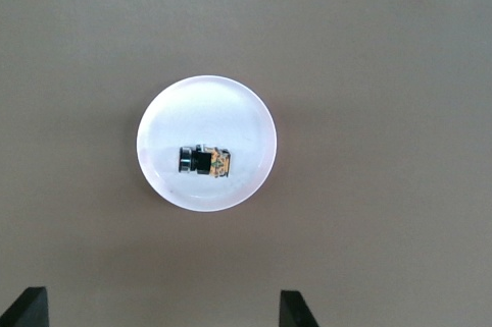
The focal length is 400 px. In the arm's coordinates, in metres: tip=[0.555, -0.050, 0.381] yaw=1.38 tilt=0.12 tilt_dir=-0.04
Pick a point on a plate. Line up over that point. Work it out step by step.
Plate: at (212, 111)
Where the gripper would land: (177, 136)
Gap right in the image ~ 0.047 m
Gap up in the image ~ 0.034 m
Image right, in the arm's axes = (cos(yaw), sin(yaw)) = (cos(1.38), sin(1.38)) = (0.190, 0.982)
Image up, in the arm's axes = (-sin(yaw), cos(yaw)) = (-0.982, 0.190)
Move = gap right * image right + gap up * image up = 0.047 * (0.190, 0.982) + 0.034 * (-0.982, 0.190) = (-0.024, 0.053) m
Goal = tip + move = (0.555, -0.050) + (-0.024, 0.053) = (0.531, 0.003) m
Length of the move = sqrt((-0.024)**2 + 0.053**2) = 0.058 m
Lined up before moving (within 0.02 m)? 0.058 >= 0.02, so no
